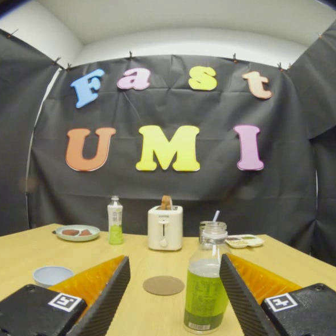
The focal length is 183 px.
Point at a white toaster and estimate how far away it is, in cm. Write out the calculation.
Position in the image: (165, 227)
Edge pixels: (147, 228), (182, 228)
Apparent span = 182 − 147 = 35 px
True span ≈ 12.3 cm
Depth = focal length × true span ÷ apparent span = 183 × 12.3 ÷ 35 = 64.3 cm
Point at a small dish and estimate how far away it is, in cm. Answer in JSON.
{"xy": [244, 241], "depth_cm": 67.9}
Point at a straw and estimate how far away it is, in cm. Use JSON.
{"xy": [216, 216], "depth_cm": 74.5}
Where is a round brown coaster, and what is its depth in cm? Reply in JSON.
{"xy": [163, 285], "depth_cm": 35.7}
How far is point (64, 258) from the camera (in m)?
0.43
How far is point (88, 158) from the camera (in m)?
0.95
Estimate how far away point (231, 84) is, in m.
1.00
